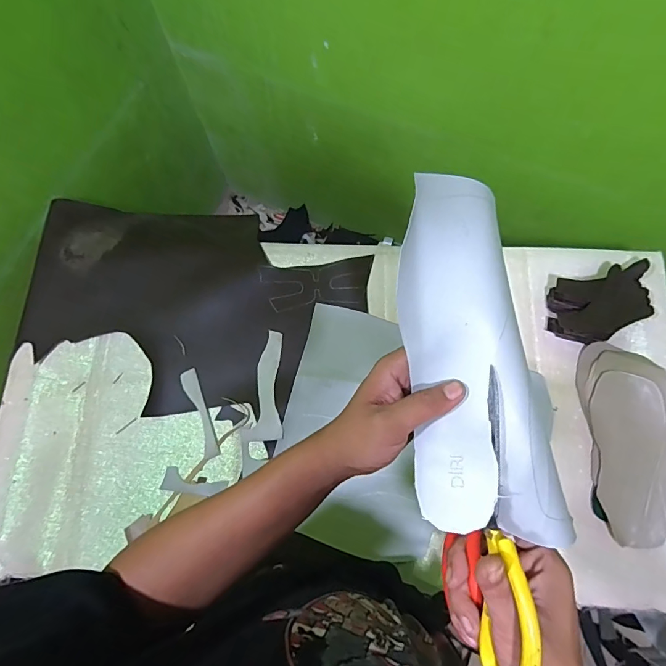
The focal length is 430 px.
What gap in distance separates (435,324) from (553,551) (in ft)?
0.63

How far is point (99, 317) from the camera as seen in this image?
2.672ft

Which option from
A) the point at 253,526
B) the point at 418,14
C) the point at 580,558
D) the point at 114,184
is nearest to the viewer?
the point at 253,526

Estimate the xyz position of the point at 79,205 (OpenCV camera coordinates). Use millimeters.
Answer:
(-489, -246, 825)

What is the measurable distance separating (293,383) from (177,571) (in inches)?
15.90

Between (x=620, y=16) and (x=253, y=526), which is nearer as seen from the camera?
(x=253, y=526)

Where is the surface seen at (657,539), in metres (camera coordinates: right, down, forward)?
(0.487, 0.310, 0.630)

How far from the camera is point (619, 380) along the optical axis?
693 millimetres

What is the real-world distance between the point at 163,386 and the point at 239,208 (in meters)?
1.05

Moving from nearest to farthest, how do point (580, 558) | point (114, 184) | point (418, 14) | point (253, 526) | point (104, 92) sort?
point (253, 526)
point (580, 558)
point (418, 14)
point (104, 92)
point (114, 184)

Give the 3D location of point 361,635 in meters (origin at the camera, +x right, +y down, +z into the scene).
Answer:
(0.024, 0.248, 0.344)

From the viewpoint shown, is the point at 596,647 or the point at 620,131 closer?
the point at 620,131

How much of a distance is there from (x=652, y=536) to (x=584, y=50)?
0.81 m

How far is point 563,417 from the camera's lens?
0.71 meters

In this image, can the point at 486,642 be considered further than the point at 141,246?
No

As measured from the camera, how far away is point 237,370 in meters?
0.76

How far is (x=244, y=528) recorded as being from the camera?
352 mm

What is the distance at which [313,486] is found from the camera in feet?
1.13

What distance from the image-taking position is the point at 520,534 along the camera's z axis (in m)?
0.32

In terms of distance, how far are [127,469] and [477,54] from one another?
38.50 inches

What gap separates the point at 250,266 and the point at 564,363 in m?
0.59

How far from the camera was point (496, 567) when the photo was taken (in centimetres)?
26.0

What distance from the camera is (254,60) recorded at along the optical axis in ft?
3.45
